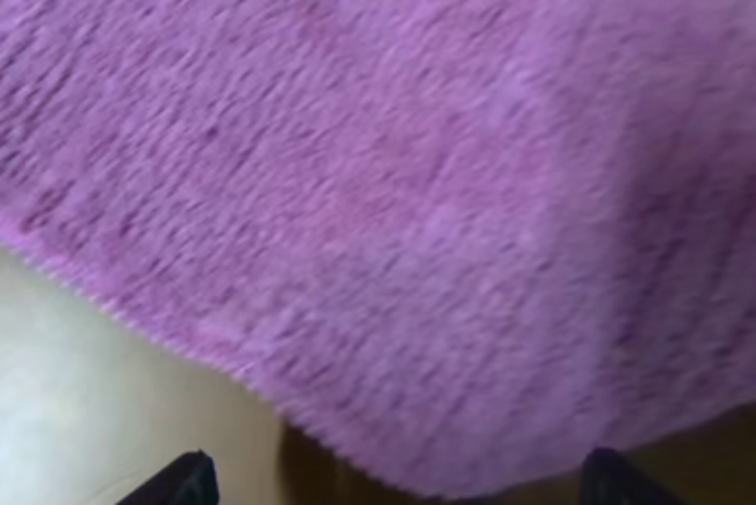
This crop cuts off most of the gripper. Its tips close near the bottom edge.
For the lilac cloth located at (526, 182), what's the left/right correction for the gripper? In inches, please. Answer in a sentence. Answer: Measured left/right from the fingertips, the lilac cloth located at (526, 182) sits 1.0 in to the right.
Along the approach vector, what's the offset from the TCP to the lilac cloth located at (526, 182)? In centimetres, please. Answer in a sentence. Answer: In the pointing direction, the distance still to close between the jaws and the lilac cloth located at (526, 182) is 4.8 cm.
